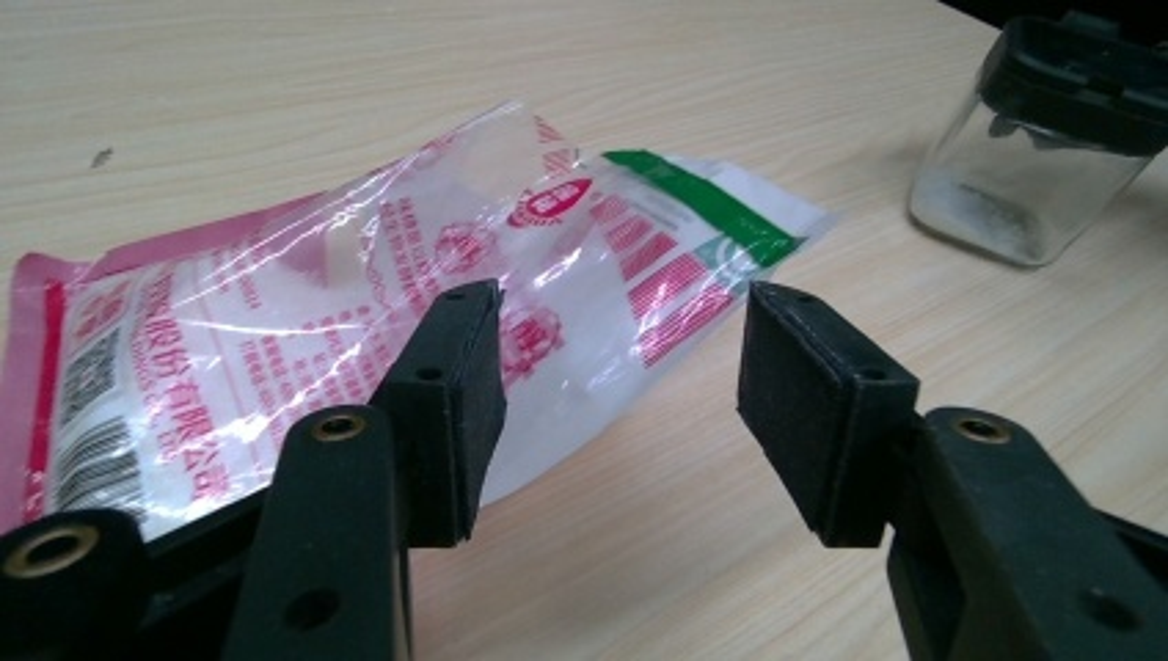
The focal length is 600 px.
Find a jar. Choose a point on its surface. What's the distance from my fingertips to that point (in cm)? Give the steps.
Where the fingertips would meet: pixel (610, 304), depth ≈ 10.8 cm
Jar: pixel (1034, 166), depth ≈ 26.3 cm
Ahead = object depth − fingertip depth = 26.3 − 10.8 = 15.5 cm
Right of the fingertips ≈ 19.5 cm
Down from the fingertips ≈ -6.8 cm
Total distance = √(ahead² + right² + down²) = √(15.5² + 19.5² + (-6.8)²) = 25.8 cm
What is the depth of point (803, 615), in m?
0.170
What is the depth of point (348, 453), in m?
0.068
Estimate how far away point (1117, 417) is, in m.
0.239
